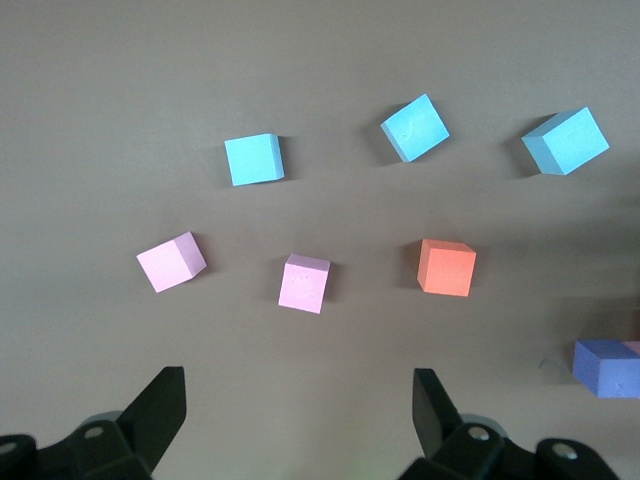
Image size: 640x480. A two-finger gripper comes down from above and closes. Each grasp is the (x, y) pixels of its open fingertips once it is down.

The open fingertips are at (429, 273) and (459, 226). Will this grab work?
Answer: No

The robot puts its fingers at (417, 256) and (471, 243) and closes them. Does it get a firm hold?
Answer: Yes

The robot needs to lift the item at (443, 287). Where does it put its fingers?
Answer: [[412, 261], [474, 270]]

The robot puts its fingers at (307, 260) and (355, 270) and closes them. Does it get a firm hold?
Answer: No

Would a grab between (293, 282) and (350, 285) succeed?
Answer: No

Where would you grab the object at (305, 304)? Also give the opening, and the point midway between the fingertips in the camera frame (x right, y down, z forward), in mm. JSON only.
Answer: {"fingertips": [[278, 276], [332, 287]], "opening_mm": 80, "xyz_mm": [-26, 54, 567]}

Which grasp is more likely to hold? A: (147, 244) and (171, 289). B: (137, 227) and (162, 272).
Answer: A

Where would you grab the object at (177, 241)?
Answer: [[150, 241], [175, 289]]

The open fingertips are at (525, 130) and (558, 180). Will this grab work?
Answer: Yes

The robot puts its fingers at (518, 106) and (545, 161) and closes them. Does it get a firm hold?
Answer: No

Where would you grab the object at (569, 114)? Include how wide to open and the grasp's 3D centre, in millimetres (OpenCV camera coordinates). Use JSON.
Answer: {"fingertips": [[548, 111], [574, 173]], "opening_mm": 89, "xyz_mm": [310, -132, 500]}

